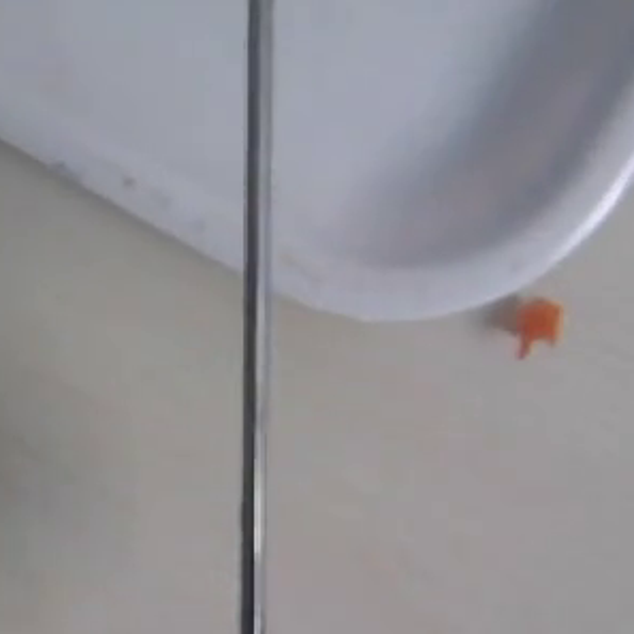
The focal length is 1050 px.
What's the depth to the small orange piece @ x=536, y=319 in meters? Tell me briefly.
Looking through the camera, the small orange piece @ x=536, y=319 is about 0.141 metres away.
